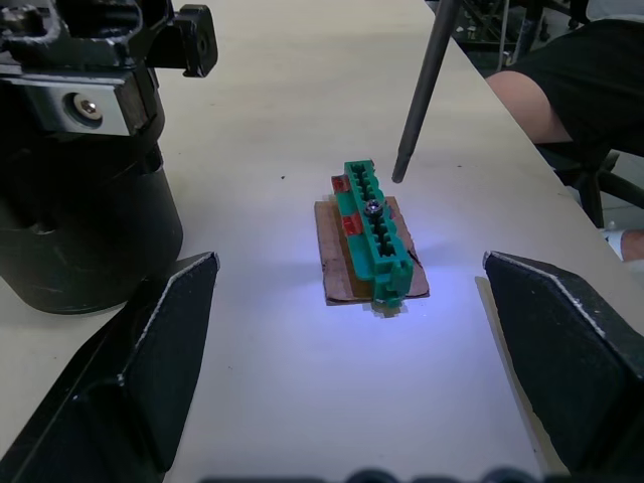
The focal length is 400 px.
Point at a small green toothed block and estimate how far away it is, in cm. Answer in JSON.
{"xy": [383, 264], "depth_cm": 9.6}
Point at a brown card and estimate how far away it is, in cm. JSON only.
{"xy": [343, 289], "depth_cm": 10.7}
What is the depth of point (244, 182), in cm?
14.1
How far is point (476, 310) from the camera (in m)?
0.103
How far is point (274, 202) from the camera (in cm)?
13.4
